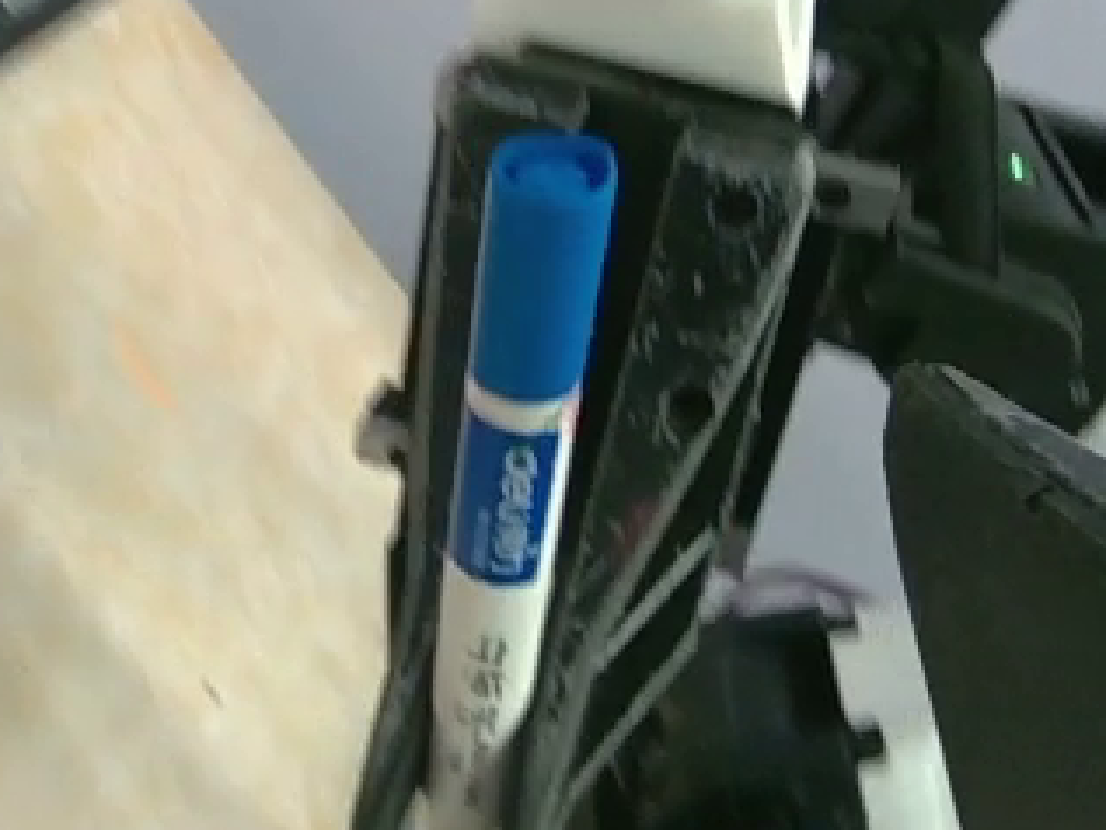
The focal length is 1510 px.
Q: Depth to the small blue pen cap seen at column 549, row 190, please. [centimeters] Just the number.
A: 18.0
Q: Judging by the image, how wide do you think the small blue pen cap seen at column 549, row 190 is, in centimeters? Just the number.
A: 1.4
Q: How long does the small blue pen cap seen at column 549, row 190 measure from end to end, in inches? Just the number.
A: 1.3
